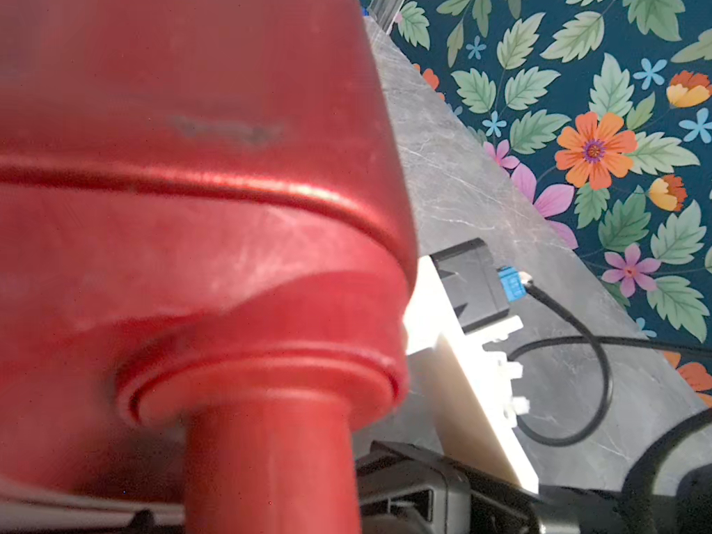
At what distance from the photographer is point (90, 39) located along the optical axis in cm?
5.7

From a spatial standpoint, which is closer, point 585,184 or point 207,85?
point 207,85

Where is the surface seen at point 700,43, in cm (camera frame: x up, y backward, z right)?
(21.0, -53.0, 34.0)

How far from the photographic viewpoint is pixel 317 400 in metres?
0.066

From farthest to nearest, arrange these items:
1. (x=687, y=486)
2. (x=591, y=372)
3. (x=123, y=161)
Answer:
1. (x=591, y=372)
2. (x=687, y=486)
3. (x=123, y=161)

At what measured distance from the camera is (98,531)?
109mm

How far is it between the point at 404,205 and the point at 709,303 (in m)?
0.640

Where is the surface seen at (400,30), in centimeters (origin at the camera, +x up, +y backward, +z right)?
(34.7, -75.4, 6.3)

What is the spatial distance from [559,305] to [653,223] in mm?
163

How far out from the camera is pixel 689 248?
0.585 m

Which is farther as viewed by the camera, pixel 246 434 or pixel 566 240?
pixel 566 240

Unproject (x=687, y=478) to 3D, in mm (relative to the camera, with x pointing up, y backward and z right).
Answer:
(-68, -179, 112)

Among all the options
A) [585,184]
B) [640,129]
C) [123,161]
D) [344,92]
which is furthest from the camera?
[585,184]

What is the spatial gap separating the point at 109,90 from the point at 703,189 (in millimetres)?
646

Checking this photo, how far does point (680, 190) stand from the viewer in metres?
0.574

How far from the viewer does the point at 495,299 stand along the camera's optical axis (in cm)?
19.6

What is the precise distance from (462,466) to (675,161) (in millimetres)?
524

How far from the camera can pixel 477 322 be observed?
0.632 feet

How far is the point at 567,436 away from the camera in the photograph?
17.64 inches

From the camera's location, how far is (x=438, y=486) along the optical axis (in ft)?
0.545

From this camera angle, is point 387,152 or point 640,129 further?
point 640,129

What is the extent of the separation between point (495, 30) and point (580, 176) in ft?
0.699
